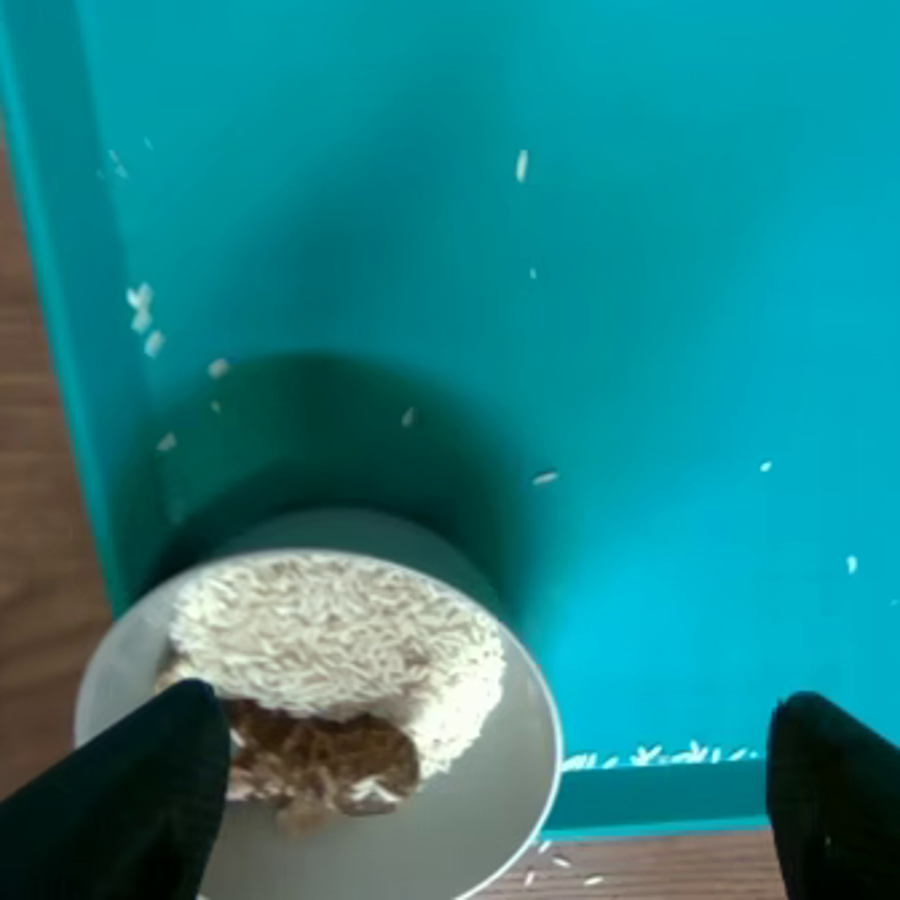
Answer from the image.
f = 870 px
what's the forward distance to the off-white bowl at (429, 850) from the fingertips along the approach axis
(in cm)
9.9 centimetres

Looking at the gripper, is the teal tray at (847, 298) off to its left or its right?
right

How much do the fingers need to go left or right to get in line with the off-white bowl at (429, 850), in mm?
left by 20 millimetres

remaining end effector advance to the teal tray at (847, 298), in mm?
151 millimetres

